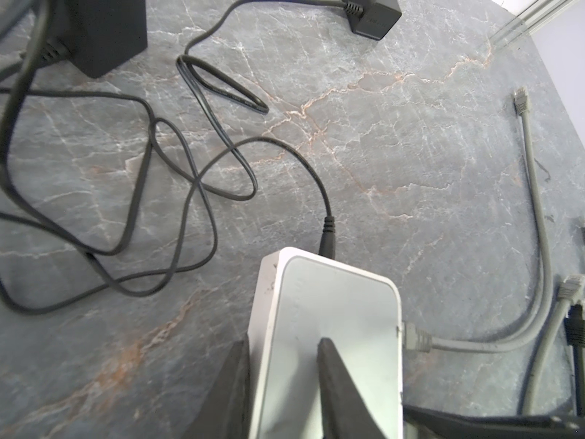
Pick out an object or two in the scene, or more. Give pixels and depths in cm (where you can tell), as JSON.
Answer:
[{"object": "black plug", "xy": [576, 326]}, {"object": "white switch", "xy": [325, 323], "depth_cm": 10.1}, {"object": "black power lead", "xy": [327, 228]}]

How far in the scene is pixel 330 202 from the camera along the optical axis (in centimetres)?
15.3

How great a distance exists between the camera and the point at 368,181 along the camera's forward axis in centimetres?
17.3

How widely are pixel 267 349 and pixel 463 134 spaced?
275 mm

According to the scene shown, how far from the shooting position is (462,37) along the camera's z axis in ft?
1.064

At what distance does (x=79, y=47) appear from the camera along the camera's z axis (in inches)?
3.63

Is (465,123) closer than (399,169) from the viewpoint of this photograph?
No

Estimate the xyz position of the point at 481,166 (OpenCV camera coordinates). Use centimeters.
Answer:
(18.7, -4.9, 25.6)

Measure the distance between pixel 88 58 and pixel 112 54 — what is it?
1.1cm

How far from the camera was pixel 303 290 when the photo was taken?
10.0 cm

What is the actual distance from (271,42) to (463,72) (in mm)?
253

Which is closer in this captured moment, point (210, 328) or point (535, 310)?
point (210, 328)

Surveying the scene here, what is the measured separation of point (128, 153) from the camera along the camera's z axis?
4.12 inches

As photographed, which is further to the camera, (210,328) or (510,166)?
(510,166)

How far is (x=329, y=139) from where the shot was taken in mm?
166

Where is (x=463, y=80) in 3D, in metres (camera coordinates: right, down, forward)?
(0.193, -0.148, 0.291)

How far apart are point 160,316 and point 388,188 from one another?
15.9 centimetres

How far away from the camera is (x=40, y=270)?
0.269 ft
